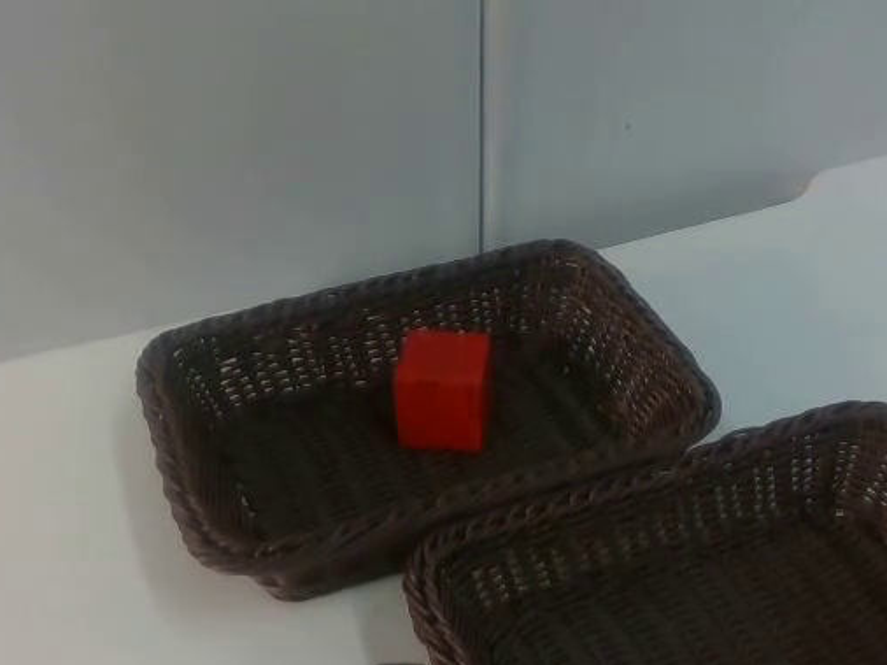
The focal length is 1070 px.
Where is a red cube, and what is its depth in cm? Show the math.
Position in the image: (440, 392)
Opposite edges: (436, 450), (443, 331)
Span in pixels = √((443 - 436)² + (450 - 331)²) = 119 px
True span ≈ 6.7 cm
Depth = focal length × true span / span in pixels = 1070 × 6.7 / 119 = 60.2 cm
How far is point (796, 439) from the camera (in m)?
0.565
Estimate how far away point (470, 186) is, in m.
0.736
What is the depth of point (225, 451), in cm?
61.5
